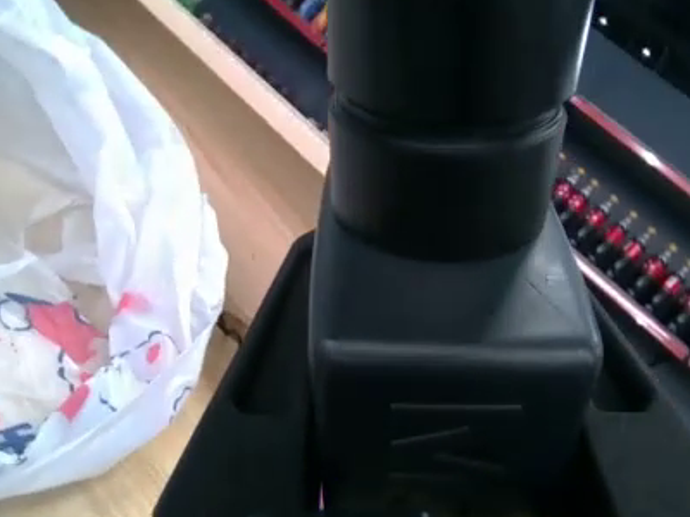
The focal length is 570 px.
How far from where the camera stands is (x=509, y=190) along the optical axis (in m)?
0.073

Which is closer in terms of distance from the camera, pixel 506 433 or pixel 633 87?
pixel 506 433

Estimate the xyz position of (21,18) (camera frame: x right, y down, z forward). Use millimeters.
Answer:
(-170, -127, 309)

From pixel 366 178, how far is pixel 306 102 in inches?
85.75

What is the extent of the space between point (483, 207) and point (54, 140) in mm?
365

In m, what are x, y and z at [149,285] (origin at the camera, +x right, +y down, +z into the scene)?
(-0.118, 0.017, 0.350)

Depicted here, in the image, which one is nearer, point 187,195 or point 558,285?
point 558,285

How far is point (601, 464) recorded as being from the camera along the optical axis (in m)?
0.070

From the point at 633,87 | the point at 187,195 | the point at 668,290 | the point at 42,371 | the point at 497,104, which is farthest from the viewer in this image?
the point at 633,87

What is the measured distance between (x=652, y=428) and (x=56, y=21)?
0.355 metres

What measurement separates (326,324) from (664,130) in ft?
7.201

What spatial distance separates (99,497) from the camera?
26.0 cm

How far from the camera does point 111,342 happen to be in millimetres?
323

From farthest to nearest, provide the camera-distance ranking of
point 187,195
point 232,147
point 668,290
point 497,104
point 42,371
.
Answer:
point 668,290
point 232,147
point 187,195
point 42,371
point 497,104

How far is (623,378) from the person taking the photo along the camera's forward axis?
0.086 m

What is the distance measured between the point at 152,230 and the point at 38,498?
0.561 feet

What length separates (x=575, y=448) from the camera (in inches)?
2.93

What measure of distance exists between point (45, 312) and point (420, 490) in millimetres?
316

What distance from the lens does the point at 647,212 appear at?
1776 mm

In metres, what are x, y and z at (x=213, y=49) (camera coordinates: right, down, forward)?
(-0.110, -0.176, 0.483)

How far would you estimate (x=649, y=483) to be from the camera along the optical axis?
0.067 meters

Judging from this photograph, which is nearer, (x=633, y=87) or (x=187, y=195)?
(x=187, y=195)

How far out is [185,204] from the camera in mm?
367
